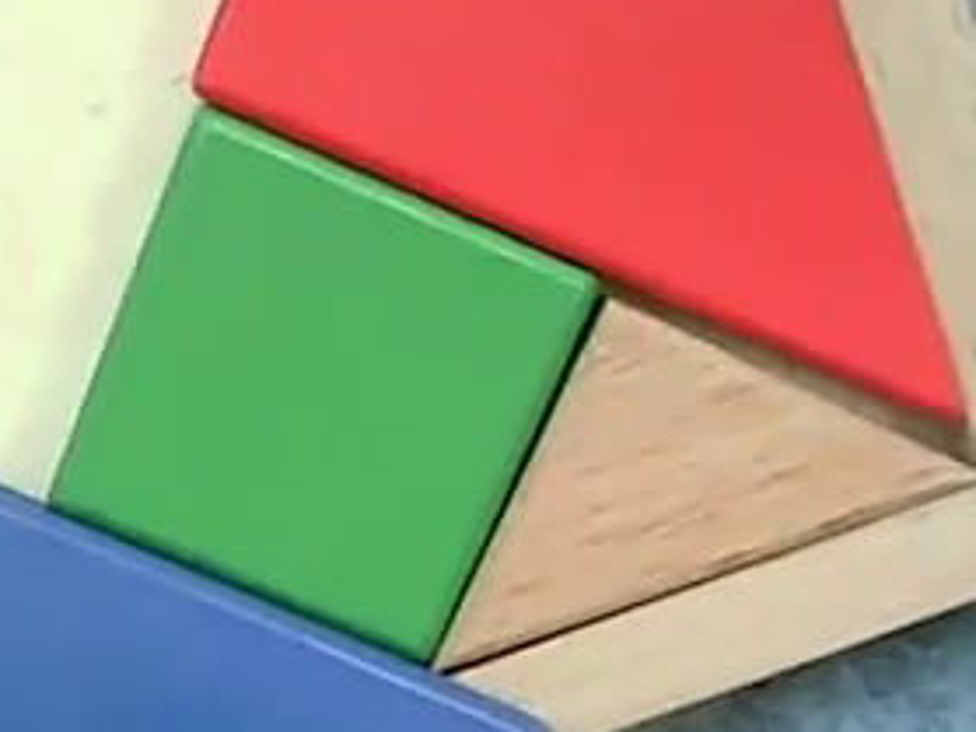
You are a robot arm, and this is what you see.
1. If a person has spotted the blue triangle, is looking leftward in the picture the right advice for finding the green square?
No
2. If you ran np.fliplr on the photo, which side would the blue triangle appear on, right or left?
Right
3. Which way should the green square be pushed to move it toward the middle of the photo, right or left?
Right
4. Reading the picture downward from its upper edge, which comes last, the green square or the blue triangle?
The blue triangle
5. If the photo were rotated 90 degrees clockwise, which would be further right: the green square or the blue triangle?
The green square
